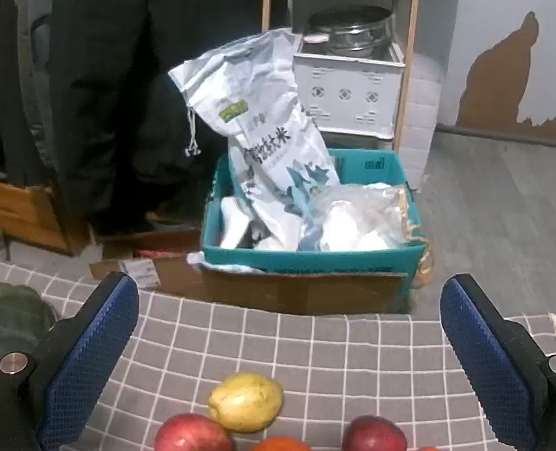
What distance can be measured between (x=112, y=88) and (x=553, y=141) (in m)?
1.813

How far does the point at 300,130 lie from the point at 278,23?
0.990 ft

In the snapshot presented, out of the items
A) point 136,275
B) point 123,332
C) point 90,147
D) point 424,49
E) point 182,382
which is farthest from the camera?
point 424,49

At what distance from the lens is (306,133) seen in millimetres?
729

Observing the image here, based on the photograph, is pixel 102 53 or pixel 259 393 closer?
pixel 259 393

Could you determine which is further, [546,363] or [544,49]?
[544,49]

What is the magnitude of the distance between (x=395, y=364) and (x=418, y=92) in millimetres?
874

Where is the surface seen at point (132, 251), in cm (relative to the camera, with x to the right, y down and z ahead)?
(-34.7, 6.9, 94.8)

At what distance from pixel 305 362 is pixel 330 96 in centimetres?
52.3

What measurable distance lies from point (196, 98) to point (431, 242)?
0.841 meters

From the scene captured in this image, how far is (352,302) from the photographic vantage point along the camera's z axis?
2.278 feet

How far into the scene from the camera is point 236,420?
36.5 cm

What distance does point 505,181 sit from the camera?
1.373 m

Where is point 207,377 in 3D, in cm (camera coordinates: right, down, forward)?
(-8.0, 17.4, 44.4)

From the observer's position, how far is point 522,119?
1539 millimetres

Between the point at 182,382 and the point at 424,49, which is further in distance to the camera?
the point at 424,49

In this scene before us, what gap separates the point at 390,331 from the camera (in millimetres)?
473

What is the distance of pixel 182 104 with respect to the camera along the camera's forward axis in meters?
0.659

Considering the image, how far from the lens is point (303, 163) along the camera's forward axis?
729 mm

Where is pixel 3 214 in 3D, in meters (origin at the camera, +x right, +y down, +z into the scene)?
(-0.764, -0.004, 0.973)

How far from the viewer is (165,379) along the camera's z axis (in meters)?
0.434

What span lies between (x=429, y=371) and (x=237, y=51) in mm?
521

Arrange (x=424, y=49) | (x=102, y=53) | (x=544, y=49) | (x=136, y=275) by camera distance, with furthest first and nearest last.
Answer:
1. (x=544, y=49)
2. (x=424, y=49)
3. (x=136, y=275)
4. (x=102, y=53)
